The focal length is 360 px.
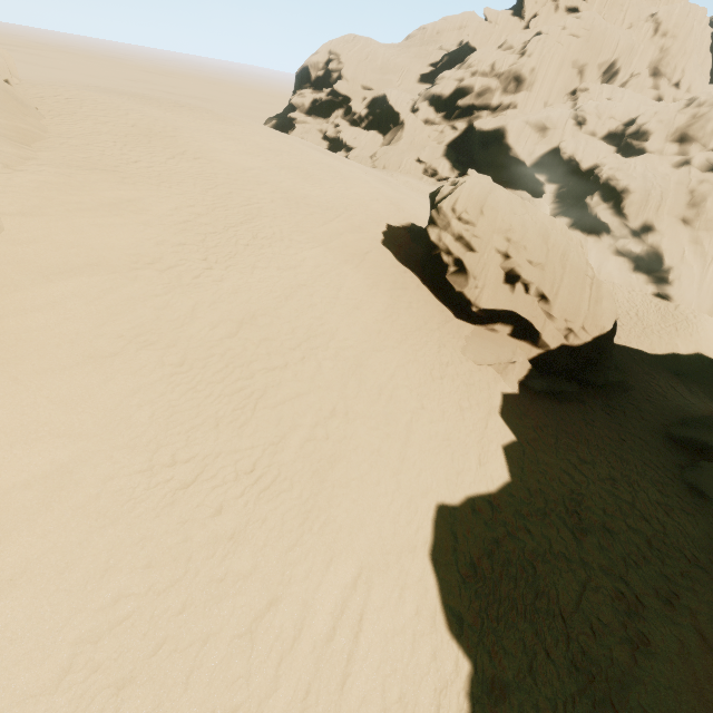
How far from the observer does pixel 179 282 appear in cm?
961

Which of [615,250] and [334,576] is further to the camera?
[615,250]

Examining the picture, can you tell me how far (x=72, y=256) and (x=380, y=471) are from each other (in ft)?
29.5

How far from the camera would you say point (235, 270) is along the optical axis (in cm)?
1084

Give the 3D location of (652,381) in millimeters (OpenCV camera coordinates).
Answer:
(14468, 1226, 17438)

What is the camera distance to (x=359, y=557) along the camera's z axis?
6.77 m

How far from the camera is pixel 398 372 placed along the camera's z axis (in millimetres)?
10711

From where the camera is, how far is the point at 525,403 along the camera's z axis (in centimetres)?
1243

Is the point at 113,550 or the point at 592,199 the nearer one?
the point at 113,550

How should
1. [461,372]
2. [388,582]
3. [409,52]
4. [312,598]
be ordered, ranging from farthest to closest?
[409,52]
[461,372]
[388,582]
[312,598]

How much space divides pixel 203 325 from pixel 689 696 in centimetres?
1222

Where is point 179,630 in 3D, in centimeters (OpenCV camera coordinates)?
(-257, 398, 518)

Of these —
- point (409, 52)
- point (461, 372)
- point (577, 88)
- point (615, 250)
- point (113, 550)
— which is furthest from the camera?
point (409, 52)

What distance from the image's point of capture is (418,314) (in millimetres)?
13562

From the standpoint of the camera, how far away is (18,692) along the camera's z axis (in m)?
4.30

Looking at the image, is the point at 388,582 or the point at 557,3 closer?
the point at 388,582

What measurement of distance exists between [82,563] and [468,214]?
15.4 m

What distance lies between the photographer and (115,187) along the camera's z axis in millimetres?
11453

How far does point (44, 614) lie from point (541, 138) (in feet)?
160

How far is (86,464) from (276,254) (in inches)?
328

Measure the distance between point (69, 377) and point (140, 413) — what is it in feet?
4.83

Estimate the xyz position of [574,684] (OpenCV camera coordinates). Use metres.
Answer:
(3.89, 5.86, 6.37)

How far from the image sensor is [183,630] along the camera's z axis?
5199 millimetres
